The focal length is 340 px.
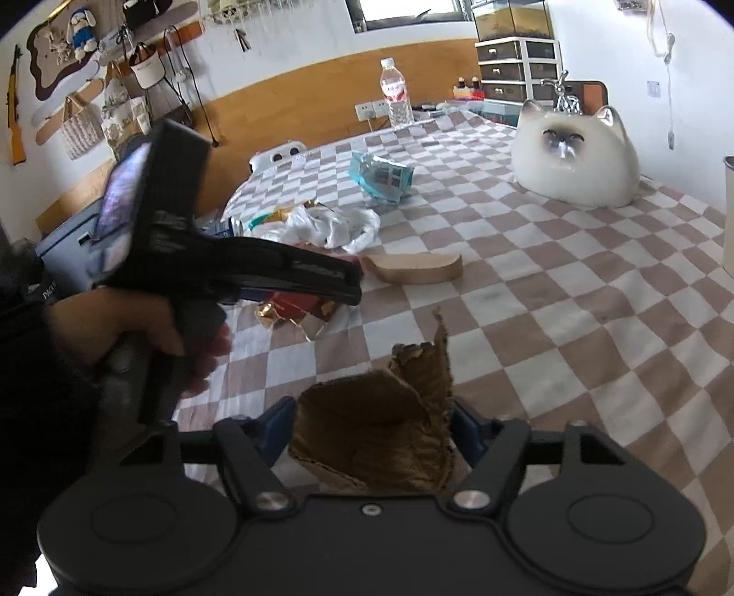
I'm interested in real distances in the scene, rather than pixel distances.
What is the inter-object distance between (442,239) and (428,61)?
5.111 feet

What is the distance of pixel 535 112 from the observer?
12.87 inches

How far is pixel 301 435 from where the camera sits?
12.8 centimetres

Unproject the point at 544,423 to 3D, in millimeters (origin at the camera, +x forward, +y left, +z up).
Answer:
(155, -88, -54)

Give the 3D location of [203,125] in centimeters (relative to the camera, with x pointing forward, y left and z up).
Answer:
(129.4, 81.7, 92.4)

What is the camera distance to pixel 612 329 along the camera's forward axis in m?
0.19

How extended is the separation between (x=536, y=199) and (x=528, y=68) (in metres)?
1.05

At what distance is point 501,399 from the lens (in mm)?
175

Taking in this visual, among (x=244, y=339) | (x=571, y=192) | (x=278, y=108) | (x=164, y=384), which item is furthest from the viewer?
(x=278, y=108)

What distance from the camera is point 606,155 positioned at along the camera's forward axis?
10.85 inches

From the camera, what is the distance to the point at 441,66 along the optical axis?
1.34 metres

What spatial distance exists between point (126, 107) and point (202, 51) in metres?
0.44

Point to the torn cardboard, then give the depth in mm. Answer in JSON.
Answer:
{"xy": [376, 431], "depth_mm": 146}

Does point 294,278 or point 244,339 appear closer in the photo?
point 294,278

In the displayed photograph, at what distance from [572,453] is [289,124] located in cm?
169.8

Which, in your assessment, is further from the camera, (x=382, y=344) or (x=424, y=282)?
(x=424, y=282)

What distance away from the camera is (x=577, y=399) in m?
0.16

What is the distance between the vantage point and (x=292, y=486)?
6.19 inches
